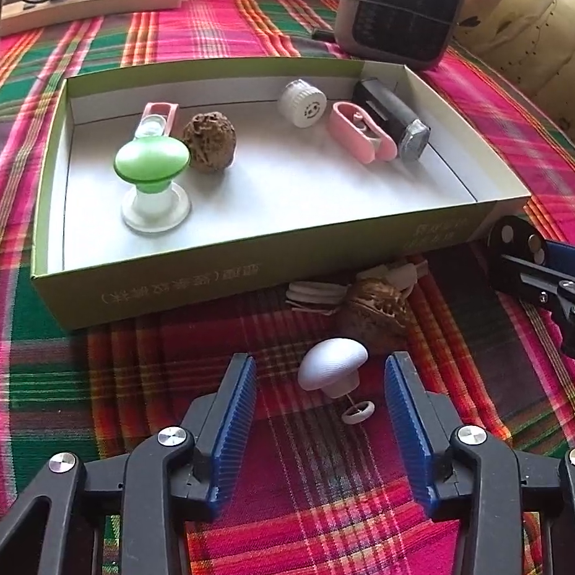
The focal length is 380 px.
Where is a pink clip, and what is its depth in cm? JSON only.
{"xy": [355, 130], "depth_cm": 21.6}
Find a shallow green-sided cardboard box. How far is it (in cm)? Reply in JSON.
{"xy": [135, 284], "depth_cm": 11.8}
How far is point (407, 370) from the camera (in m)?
0.104
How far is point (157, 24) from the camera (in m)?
0.313
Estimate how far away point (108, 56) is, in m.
0.253
